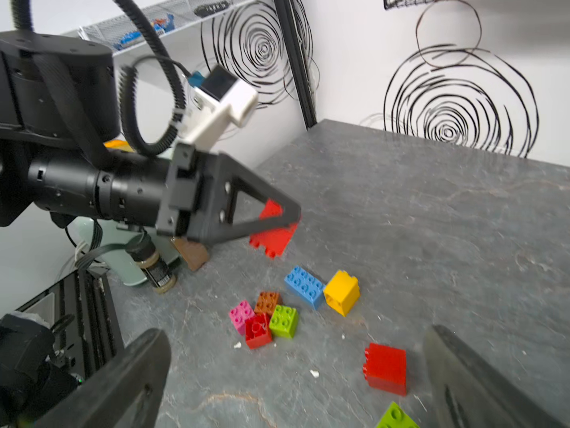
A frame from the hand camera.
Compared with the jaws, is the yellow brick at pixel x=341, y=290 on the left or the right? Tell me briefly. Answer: Pretty sure it's right.
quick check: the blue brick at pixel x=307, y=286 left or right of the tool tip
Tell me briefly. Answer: Hmm, right.
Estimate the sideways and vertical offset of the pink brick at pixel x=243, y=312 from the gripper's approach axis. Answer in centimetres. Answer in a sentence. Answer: It's 7.8cm to the left and 23.9cm down in the gripper's frame.
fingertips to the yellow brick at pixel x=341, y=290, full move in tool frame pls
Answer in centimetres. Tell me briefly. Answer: Shift 6.1cm to the right, 19.2cm down and 20.5cm forward.
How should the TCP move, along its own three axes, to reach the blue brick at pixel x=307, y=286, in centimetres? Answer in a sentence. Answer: The gripper should go 1.5cm to the right, 21.0cm down and 22.8cm forward.
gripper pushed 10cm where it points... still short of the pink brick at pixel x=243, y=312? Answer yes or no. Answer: Yes.
